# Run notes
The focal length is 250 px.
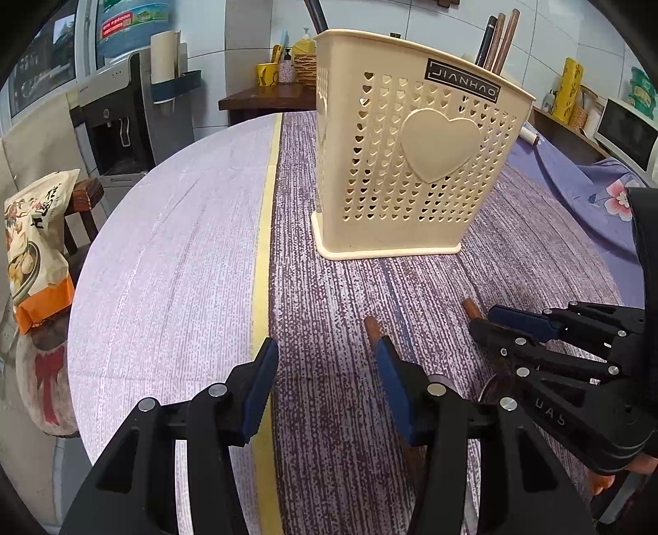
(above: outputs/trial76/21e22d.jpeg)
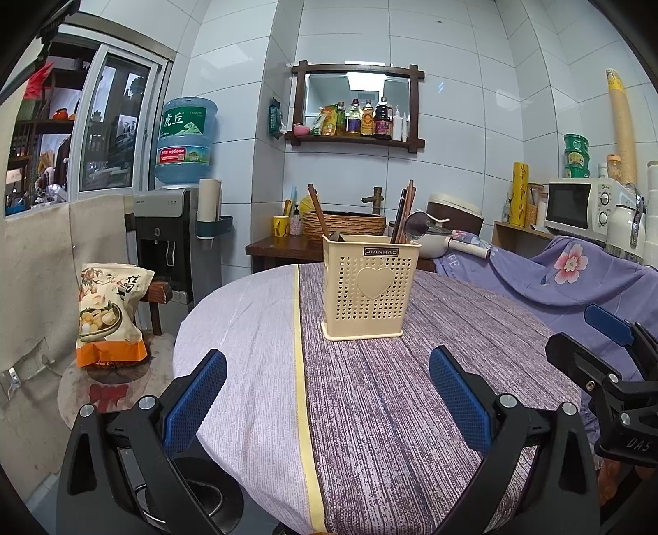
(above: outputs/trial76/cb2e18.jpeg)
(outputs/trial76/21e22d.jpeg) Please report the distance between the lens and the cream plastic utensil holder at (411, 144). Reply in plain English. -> The picture puts the cream plastic utensil holder at (411, 144) at a depth of 12.2 centimetres.
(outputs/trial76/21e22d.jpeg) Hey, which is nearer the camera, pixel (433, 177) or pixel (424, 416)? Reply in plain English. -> Weighing pixel (433, 177) against pixel (424, 416) for camera distance, the nearer is pixel (424, 416).
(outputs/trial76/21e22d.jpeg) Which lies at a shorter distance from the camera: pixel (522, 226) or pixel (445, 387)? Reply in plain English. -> When pixel (522, 226) and pixel (445, 387) are compared by distance to the camera, the closer is pixel (445, 387).
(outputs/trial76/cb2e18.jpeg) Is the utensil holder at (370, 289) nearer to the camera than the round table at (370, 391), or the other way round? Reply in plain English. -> Of the round table at (370, 391) and the utensil holder at (370, 289), the lower depth value goes to the round table.
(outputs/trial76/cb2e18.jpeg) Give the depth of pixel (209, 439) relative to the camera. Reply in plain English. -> Seen from the camera, pixel (209, 439) lies at a depth of 18.3 centimetres.
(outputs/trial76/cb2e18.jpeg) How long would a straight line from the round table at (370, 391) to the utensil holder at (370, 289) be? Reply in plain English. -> The estimated distance from the utensil holder at (370, 289) to the round table at (370, 391) is 15.0 centimetres.
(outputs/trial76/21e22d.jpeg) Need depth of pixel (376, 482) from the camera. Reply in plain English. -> Pixel (376, 482) has a depth from the camera of 9.6 centimetres.
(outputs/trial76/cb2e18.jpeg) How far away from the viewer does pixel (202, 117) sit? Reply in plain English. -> Pixel (202, 117) is at a depth of 79.6 centimetres.
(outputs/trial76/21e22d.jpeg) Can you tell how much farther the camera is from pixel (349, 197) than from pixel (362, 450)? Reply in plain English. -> The difference in camera distance, pixel (349, 197) minus pixel (362, 450), is 4.3 centimetres.
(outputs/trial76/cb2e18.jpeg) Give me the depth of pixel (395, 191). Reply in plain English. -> The camera sees pixel (395, 191) at a depth of 131.6 centimetres.
